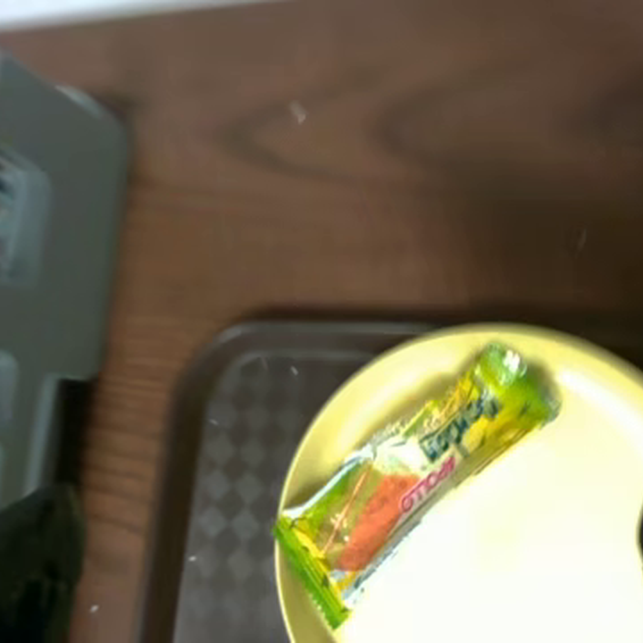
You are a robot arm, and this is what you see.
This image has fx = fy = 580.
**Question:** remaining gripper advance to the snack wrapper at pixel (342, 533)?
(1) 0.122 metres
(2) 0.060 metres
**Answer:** (1)

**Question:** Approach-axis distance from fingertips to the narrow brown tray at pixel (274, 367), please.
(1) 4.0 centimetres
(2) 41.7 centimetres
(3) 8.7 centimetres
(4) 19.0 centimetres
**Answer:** (4)

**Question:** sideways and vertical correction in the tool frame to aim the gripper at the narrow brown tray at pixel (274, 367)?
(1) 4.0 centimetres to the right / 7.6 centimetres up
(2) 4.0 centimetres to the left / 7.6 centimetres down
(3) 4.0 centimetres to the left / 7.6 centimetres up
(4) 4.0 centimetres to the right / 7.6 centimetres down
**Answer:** (2)

